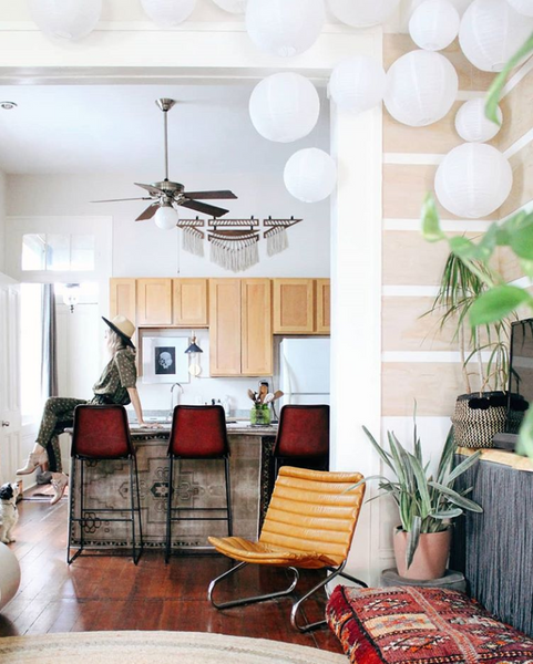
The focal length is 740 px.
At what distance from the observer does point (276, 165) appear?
7988 mm

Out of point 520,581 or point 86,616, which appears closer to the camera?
point 520,581

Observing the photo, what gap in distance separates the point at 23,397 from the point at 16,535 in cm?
320

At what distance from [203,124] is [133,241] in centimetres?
196

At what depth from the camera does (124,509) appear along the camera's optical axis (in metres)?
5.10

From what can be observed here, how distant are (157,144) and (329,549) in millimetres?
4862

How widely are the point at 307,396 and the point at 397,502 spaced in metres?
4.08

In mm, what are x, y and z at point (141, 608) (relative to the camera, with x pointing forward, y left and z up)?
(3818, 646, -1426)

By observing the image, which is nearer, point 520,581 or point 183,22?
point 520,581

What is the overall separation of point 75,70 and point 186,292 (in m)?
4.18

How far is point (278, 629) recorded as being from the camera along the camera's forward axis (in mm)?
3463

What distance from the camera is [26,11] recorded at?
3.73m

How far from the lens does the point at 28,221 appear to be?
8.14 m

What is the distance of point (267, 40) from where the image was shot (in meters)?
3.21

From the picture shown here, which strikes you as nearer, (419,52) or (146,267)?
(419,52)

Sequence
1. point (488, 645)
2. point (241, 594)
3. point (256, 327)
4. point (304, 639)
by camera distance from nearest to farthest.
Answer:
point (488, 645), point (304, 639), point (241, 594), point (256, 327)

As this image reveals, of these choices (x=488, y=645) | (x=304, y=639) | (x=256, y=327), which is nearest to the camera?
(x=488, y=645)

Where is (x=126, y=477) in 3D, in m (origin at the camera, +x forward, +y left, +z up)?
(5.15, 0.97, -1.01)

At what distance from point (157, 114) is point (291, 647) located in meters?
4.64

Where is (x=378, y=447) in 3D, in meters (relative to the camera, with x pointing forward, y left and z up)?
(3.62, -0.55, -0.57)

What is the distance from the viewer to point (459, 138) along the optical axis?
3.85m

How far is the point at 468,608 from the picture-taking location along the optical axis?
9.51ft

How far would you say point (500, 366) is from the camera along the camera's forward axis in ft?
12.2
